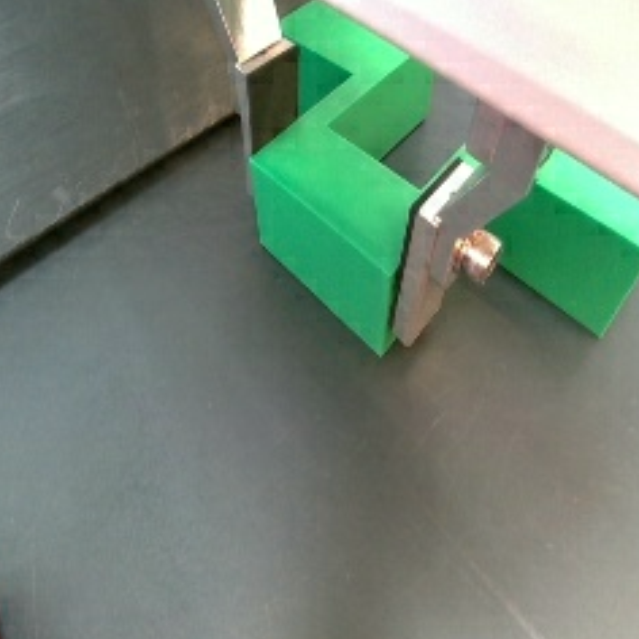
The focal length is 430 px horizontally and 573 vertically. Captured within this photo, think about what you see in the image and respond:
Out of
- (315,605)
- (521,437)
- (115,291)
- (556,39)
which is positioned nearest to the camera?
(556,39)

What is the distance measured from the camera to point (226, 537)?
114 mm

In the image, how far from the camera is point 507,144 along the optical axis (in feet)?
0.311

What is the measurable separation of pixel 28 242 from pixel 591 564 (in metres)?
0.203

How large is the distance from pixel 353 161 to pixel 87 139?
0.108 metres

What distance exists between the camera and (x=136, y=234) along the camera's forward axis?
173 mm

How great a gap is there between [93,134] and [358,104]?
10.9 cm

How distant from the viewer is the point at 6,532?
11.5cm

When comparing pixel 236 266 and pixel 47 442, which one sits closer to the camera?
pixel 47 442

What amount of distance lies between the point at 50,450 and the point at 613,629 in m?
0.157

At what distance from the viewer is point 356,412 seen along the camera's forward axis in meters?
0.131

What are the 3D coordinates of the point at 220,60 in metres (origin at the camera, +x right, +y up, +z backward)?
(-0.046, 0.091, -0.197)

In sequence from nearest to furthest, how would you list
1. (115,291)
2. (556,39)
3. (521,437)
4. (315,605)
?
1. (556,39)
2. (315,605)
3. (521,437)
4. (115,291)

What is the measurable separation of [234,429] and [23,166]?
0.116 metres

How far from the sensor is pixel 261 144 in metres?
0.161

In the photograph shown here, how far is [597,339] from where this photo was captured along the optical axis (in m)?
0.143

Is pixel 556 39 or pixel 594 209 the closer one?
pixel 556 39

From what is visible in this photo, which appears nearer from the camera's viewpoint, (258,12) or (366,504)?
(366,504)

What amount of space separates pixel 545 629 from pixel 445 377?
0.057 metres

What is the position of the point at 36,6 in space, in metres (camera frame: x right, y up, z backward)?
(-0.109, 0.091, -0.161)

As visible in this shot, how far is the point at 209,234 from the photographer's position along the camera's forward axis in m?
0.172

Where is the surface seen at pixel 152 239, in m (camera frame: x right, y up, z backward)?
(-0.068, 0.025, -0.172)

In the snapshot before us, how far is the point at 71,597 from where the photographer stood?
0.351 feet
